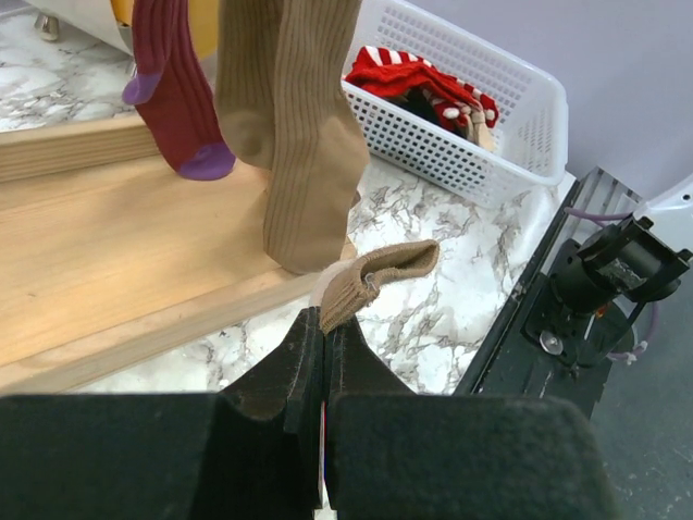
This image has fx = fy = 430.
Is the gap between the camera and the spot at pixel (196, 306) smaller than 69 centimeters? True or false?
true
Distance of the spot at pixel (395, 318) relative to the spot at pixel (285, 361) (centimeters)?
37.7 centimeters
What is the depth value of the spot at pixel (4, 349) (centimeters)?
33.6 centimeters
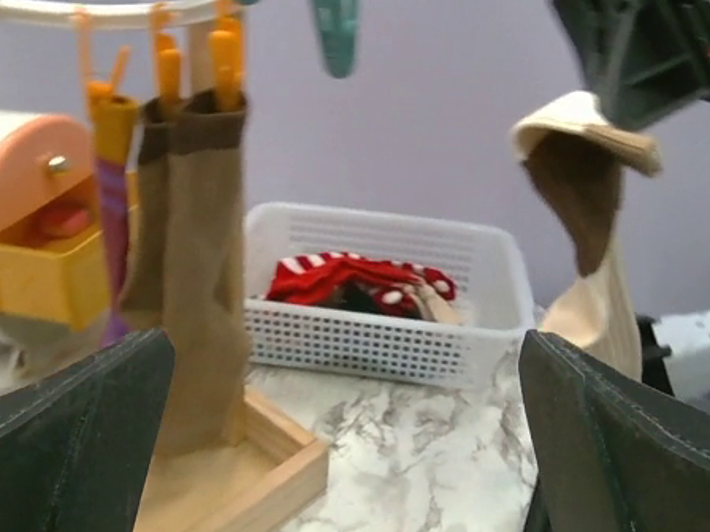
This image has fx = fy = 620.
Is the gap between the camera and the spot at pixel (206, 0) smaller than 60 centimeters? True or false?
true
Distance of the spot at pixel (672, 133) relative to the spot at pixel (206, 0) (centimeters)?
59.2 centimeters
What is the depth value of the spot at pixel (208, 197) (centimeters)?
40.2 centimeters
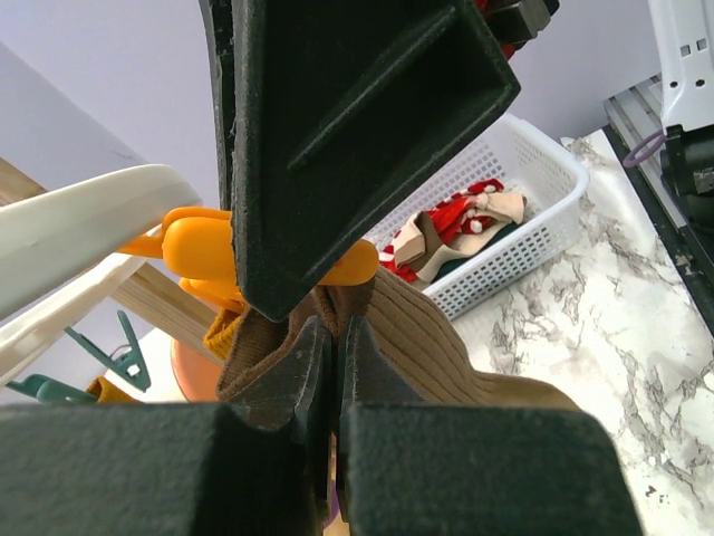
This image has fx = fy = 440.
Is the gap between the camera and the spot at pixel (203, 221) smaller than 16 centimeters? True or false?
true
Distance of the spot at pixel (526, 74) relative to the spot at pixel (78, 93) (centimeters)?
74.7 centimeters
What is the depth value of the spot at pixel (78, 93) (centimeters)?
74.7 centimeters
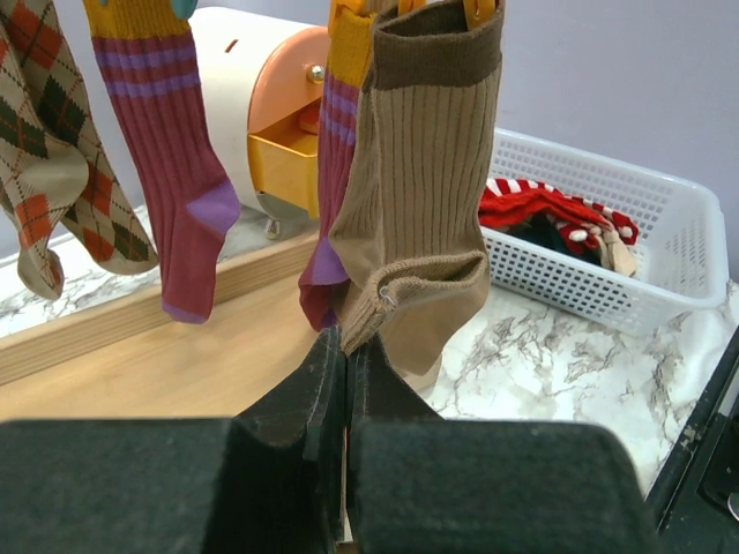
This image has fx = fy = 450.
Is the gap between the camera and the spot at pixel (687, 60) smaller than 30 centimeters? True or false?
false
Distance of the spot at pixel (125, 248) relative to the spot at pixel (159, 522) (centimeters)?
46.1 centimeters
What is the depth value of the spot at pixel (125, 248) (centimeters)?
43.0 centimeters
